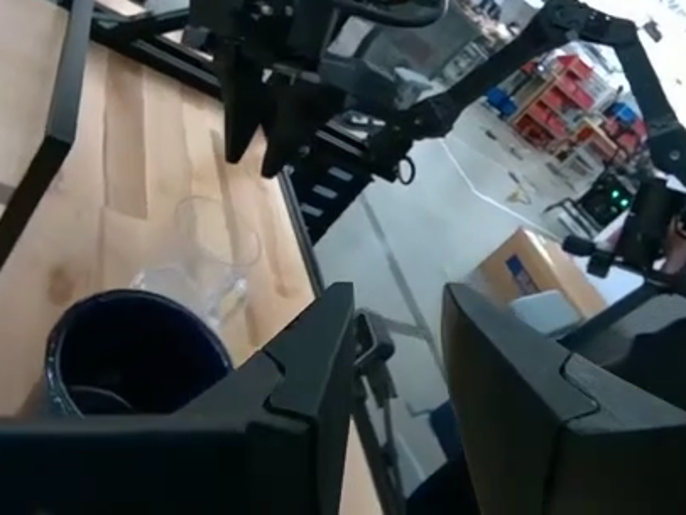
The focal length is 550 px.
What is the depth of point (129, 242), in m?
0.464
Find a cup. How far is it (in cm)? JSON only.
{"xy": [205, 255], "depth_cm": 51.5}
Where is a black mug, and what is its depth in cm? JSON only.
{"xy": [137, 355], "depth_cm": 33.6}
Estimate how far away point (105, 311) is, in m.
0.297
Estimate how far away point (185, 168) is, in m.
0.599
